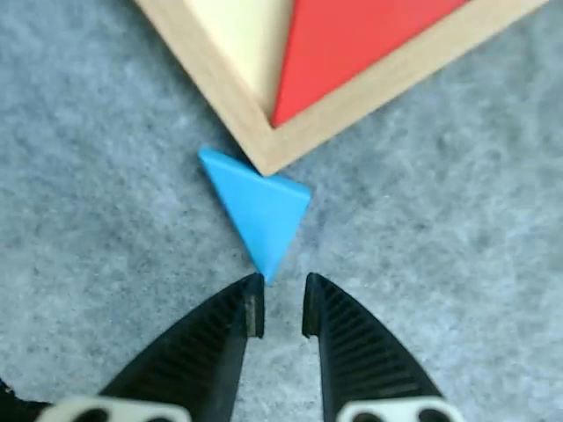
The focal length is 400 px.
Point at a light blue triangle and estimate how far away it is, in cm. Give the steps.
Pixel: (259, 205)
Edge pixels: (231, 218), (297, 183)
Size in pixels = sqrt((297 - 231)^2 + (218 - 183)^2) = 75 px
Physical size ≈ 2.2 cm
Distance = focal length * physical size / size in pixels = 400 * 2.2 / 75 = 11.7 cm
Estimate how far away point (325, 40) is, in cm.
9.6
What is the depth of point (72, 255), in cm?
13.5
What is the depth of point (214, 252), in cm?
13.3
